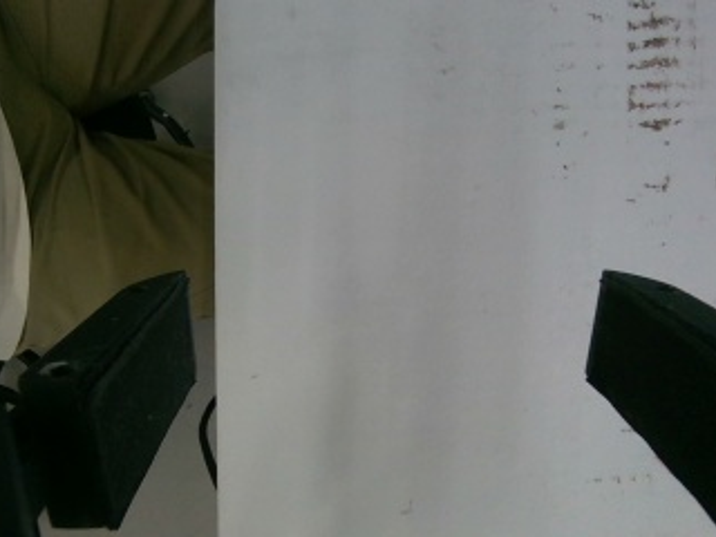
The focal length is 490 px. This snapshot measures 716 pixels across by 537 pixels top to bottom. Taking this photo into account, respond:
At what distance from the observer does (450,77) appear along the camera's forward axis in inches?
10.24

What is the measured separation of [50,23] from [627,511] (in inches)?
18.67

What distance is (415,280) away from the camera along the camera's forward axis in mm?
261

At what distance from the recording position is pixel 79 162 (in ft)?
1.12

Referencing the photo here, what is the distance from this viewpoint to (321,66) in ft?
0.83

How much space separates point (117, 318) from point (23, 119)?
13.28 inches

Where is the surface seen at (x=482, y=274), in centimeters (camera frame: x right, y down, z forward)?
(6.7, 0.3, 26.4)

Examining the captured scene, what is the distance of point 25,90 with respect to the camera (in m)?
0.33

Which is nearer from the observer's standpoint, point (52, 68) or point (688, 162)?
point (688, 162)

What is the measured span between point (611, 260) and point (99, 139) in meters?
0.35

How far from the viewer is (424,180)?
10.26 inches

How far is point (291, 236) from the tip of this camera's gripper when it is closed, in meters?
0.15

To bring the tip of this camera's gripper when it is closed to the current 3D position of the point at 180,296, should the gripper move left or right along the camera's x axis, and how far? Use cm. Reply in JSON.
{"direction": "left", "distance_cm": 4.0}

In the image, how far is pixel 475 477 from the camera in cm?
26.7

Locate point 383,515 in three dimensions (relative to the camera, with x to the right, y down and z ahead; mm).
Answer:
(14, 134, 263)

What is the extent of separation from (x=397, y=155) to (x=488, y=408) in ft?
0.48

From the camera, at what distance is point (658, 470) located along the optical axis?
0.28 m

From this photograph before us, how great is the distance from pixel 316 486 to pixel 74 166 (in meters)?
0.27

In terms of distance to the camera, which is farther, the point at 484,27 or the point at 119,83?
the point at 119,83

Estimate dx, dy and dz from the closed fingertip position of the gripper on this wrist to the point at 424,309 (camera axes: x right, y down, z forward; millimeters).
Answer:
(29, 16, 150)

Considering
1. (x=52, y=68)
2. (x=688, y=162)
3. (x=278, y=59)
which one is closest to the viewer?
(x=278, y=59)

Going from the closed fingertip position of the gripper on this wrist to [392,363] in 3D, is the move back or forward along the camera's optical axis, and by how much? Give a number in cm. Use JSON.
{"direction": "forward", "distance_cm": 14.9}

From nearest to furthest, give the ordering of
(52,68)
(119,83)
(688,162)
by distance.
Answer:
(688,162) → (52,68) → (119,83)

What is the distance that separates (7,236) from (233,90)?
18.3 centimetres

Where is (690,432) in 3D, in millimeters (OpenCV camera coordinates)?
(51, 25, 75)

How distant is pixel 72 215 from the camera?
0.33m

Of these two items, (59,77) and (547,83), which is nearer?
(547,83)
